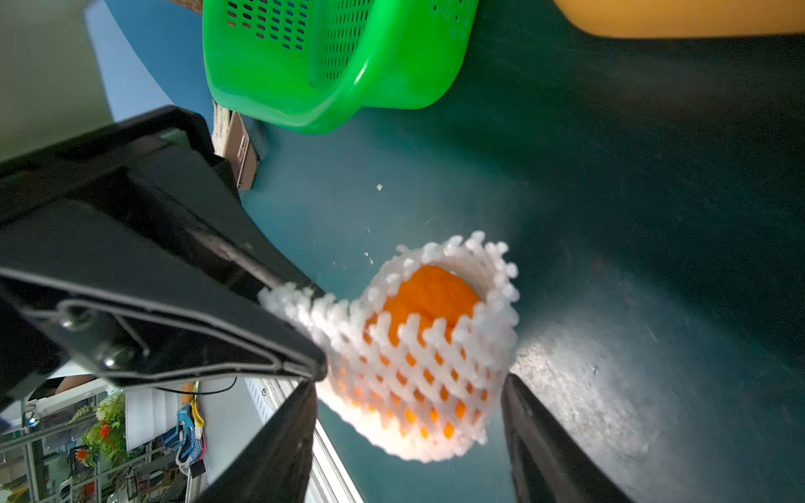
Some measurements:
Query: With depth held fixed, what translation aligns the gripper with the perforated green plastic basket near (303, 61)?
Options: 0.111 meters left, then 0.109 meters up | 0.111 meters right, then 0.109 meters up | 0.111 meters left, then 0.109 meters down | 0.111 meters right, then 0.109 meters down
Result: 0.111 meters left, then 0.109 meters up
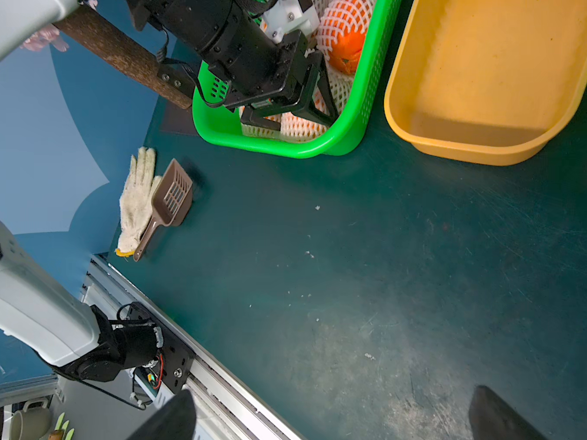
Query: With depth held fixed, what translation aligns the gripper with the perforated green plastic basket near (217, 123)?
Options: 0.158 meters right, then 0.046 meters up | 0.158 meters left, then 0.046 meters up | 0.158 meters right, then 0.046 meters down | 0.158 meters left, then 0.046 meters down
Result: 0.158 meters left, then 0.046 meters up
